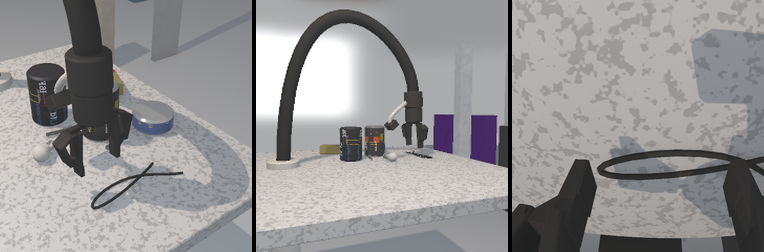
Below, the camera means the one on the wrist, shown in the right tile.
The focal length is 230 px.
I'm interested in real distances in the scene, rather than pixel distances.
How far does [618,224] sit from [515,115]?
0.156 metres

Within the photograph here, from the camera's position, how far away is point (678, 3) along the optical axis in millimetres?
91

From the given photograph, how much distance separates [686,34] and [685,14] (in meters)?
0.010

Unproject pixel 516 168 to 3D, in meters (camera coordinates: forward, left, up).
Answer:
(0.177, 0.107, -0.037)

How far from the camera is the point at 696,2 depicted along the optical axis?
9.0cm

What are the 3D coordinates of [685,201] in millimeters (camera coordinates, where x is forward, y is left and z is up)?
(191, -42, -68)

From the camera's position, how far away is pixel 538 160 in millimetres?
167

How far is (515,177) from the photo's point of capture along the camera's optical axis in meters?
0.186

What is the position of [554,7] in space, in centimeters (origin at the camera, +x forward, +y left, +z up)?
(9.5, 4.2, 5.7)

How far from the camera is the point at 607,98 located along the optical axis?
127mm

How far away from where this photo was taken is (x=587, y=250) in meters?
2.000

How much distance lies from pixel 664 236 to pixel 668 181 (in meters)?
0.114

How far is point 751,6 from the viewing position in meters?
0.088

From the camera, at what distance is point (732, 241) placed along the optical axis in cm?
119.8

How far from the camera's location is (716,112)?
12.9 centimetres
